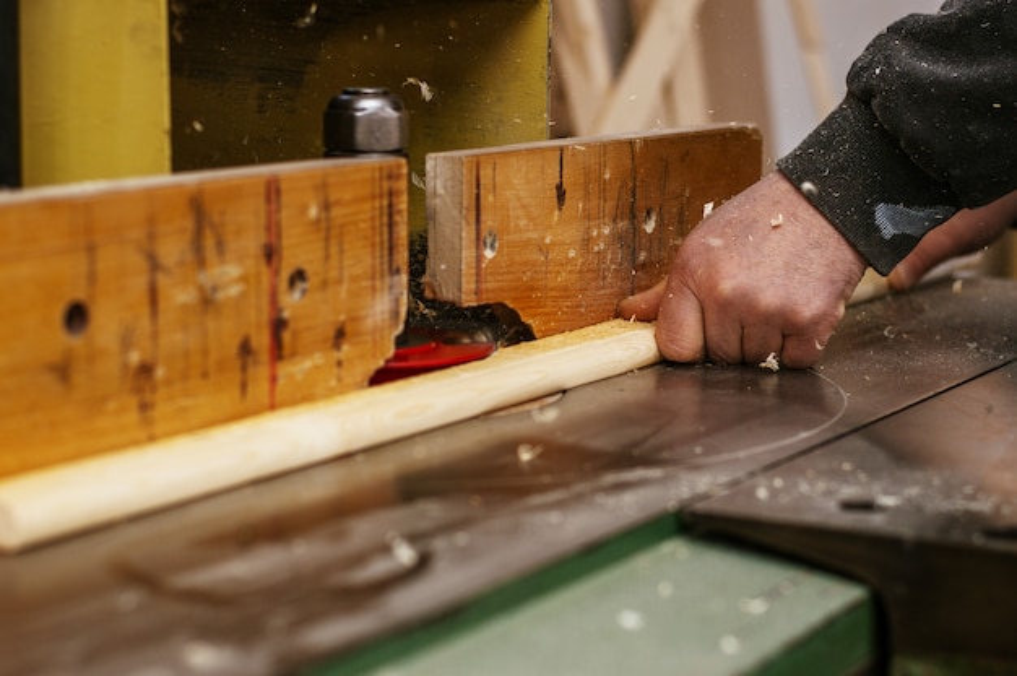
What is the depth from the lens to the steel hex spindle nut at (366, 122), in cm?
166.7
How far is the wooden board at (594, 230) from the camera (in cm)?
181.3
